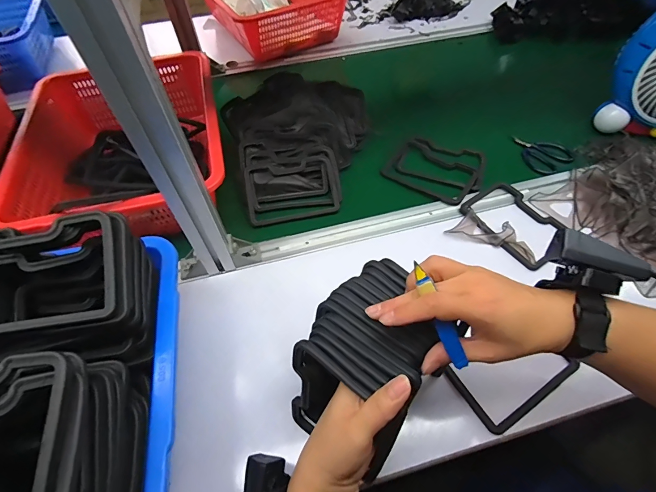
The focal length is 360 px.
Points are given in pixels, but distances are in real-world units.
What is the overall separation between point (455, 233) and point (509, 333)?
0.282m

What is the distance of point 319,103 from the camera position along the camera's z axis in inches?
24.26

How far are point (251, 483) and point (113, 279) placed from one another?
22.2cm

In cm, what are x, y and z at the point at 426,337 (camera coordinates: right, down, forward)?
(8.8, 8.1, 31.8)

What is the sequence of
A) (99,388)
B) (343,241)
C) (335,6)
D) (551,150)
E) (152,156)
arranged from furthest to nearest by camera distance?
1. (335,6)
2. (551,150)
3. (343,241)
4. (152,156)
5. (99,388)

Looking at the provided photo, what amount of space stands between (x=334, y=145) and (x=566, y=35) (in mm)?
721

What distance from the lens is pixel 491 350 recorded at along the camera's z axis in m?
0.300

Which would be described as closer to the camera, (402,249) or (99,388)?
(99,388)

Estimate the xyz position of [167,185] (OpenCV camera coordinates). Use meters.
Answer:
(-0.170, -0.064, 0.378)

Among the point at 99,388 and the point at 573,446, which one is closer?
the point at 99,388

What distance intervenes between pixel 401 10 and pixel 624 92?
1.857 feet

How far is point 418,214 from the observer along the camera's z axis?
0.583 m

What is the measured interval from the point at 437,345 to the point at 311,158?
395mm

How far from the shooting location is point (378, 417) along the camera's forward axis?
0.901ft

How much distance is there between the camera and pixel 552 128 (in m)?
1.172

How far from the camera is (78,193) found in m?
0.554

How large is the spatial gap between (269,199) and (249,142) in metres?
0.103

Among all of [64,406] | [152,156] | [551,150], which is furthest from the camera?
[551,150]

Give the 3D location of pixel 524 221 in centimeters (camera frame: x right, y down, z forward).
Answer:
(31.1, -3.9, 56.8)

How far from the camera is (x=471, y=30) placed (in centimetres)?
94.2

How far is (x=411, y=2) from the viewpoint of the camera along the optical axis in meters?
0.968

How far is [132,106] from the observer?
0.998 ft
